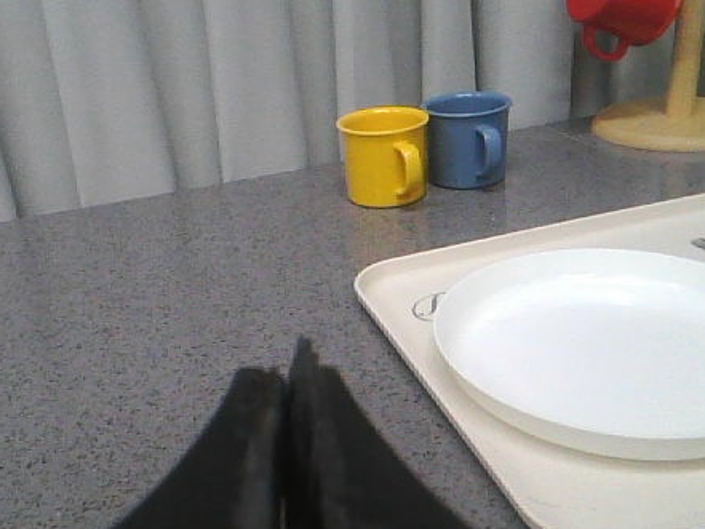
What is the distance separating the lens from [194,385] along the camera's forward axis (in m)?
0.440

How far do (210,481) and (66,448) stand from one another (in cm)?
34.9

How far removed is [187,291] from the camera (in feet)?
1.804

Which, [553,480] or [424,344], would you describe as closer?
[553,480]

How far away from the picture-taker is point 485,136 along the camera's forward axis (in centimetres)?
65.7

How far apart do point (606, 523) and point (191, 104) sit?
1.751 feet

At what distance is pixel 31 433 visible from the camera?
0.408m

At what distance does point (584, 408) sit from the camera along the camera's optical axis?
0.398 meters

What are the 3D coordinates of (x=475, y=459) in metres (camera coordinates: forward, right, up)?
(0.373, 0.057, -0.090)

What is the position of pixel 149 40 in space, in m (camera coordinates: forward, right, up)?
(0.688, -0.182, 0.201)

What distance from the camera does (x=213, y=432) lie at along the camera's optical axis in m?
0.093

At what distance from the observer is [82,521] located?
34.7 cm

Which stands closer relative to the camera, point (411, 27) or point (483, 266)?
point (483, 266)

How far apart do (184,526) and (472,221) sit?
574 mm

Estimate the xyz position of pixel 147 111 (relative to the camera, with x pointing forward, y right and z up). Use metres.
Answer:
(0.703, -0.187, 0.140)

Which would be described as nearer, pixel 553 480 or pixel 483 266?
pixel 553 480

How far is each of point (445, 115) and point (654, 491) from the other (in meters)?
0.392

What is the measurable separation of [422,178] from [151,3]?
0.937 ft

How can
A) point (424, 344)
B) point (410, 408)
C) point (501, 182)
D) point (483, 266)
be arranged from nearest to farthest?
point (410, 408), point (424, 344), point (483, 266), point (501, 182)

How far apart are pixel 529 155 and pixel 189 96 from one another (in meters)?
0.329

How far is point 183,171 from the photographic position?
0.750 m

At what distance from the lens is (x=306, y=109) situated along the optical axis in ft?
2.521

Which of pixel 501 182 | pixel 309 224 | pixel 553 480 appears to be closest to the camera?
pixel 553 480
